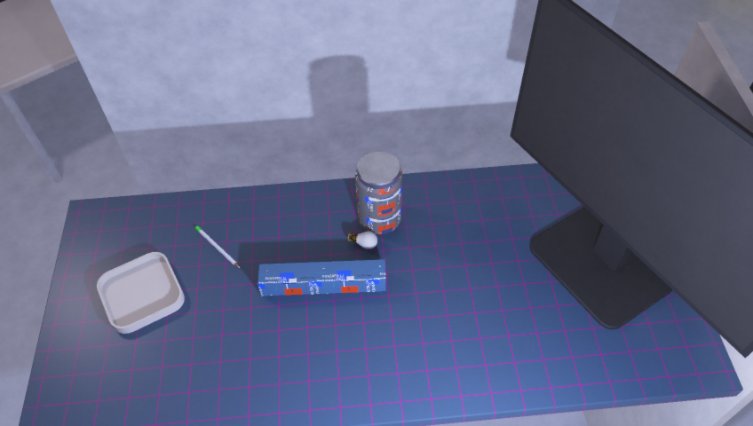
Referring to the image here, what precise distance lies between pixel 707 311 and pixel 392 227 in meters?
0.54

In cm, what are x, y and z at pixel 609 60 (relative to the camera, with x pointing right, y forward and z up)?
(33.1, 95.3, 21.6)

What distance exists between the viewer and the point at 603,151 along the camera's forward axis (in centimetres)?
105.5

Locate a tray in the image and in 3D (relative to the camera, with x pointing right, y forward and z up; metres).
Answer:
(139, 292), at (-0.421, 1.194, -0.141)

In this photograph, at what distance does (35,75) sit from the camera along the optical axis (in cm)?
207.2

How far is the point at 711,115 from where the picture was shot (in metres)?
0.84

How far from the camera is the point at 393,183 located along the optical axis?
1.16 metres

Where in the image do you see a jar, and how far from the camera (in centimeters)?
(379,192), 115.8 centimeters

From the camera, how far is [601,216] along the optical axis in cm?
113.7

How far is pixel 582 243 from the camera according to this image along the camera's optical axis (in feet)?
4.04

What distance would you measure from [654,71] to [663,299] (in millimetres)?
460

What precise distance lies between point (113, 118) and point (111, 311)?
2.005 feet

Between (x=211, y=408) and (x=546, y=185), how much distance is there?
747mm

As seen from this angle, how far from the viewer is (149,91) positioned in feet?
5.08

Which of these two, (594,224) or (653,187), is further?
(594,224)

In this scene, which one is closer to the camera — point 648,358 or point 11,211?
point 648,358

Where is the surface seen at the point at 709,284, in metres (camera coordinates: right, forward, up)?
(0.490, 0.987, -0.105)

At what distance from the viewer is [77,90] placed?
8.792 feet

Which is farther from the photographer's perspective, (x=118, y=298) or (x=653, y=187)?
(x=118, y=298)
